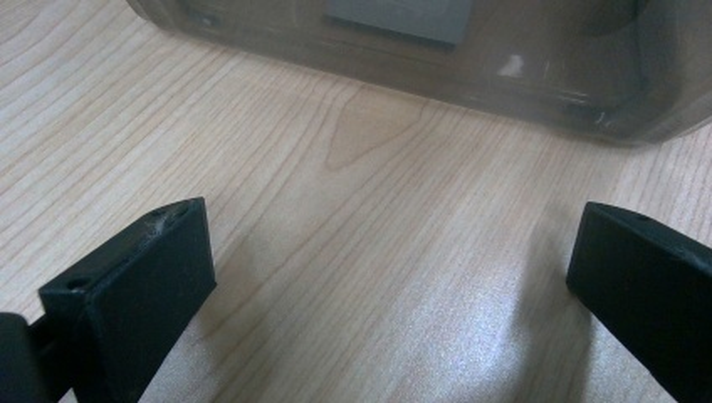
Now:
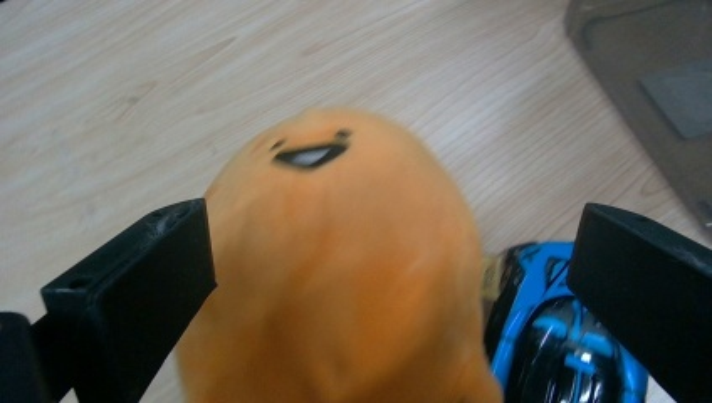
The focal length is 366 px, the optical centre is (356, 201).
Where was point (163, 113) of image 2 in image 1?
out of view
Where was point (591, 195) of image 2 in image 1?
hidden
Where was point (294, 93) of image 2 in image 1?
out of view
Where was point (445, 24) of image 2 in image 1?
out of view
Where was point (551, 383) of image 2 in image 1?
out of view
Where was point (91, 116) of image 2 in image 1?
out of view
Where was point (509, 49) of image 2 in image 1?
out of view
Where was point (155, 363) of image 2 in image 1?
on the gripper
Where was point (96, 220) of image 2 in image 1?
out of view
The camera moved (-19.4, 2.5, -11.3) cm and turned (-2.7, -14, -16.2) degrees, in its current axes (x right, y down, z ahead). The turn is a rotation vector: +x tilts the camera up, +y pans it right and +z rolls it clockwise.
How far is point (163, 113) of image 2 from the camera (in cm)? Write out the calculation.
Same point in image 1: out of view, so can't triangulate
Depth: about 27.6 cm
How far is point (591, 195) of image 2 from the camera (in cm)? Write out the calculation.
Same point in image 1: hidden, so can't triangulate
Depth: about 21.4 cm
